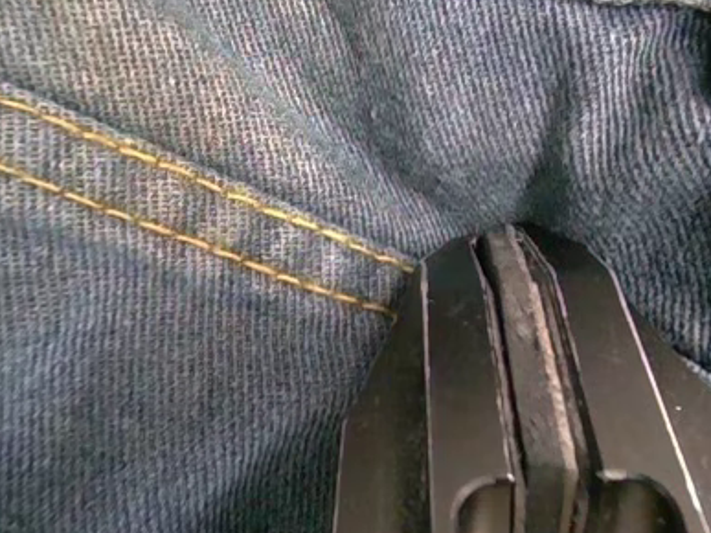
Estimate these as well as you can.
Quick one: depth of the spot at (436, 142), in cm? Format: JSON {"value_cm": 8.7}
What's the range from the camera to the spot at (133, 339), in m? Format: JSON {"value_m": 0.084}
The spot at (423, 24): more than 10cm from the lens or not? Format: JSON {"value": false}
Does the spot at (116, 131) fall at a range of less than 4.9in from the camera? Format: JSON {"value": true}
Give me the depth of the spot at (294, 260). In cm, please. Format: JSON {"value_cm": 8.7}
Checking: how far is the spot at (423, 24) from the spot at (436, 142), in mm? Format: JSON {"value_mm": 14}
